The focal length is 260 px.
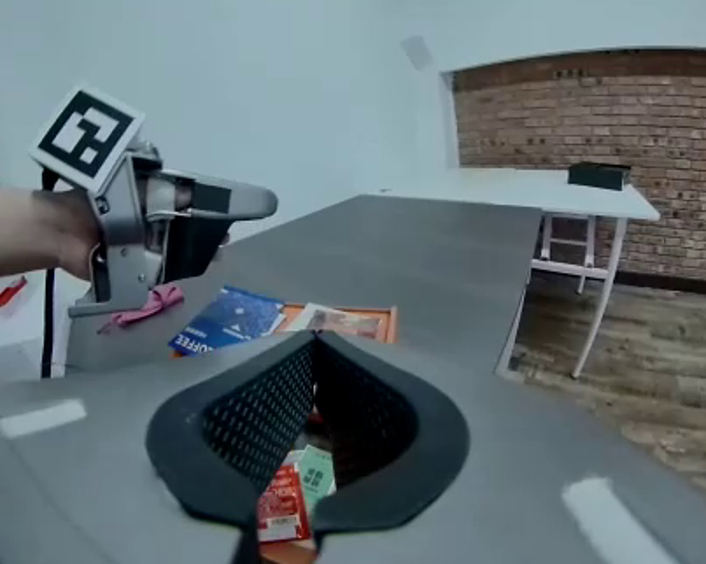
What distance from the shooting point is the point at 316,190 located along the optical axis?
98.9 cm

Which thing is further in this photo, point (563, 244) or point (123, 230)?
point (563, 244)

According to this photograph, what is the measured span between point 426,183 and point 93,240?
1309 mm

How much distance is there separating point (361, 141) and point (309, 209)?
442mm

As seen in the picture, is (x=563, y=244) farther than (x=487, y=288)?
Yes

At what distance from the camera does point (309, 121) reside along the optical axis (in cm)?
86.4

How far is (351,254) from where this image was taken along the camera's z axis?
64.1cm

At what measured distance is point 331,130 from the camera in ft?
3.144

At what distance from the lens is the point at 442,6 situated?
3.312ft

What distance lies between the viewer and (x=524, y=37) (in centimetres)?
91.0

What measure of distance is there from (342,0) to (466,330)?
1389mm

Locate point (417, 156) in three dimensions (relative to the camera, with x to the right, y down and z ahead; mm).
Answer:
(422, -756, 1497)

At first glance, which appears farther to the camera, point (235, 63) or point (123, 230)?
point (235, 63)

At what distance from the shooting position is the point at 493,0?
0.857 metres

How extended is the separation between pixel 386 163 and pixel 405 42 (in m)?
0.789

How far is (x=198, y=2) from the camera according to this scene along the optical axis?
1.343ft

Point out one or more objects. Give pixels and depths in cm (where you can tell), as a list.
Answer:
- tray [365,323]: 30.3 cm
- white desk [540,197]: 83.7 cm
- blue packet [223,316]: 30.3 cm
- red packet [279,507]

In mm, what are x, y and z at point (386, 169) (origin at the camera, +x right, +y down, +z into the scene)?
(186, -581, 1290)
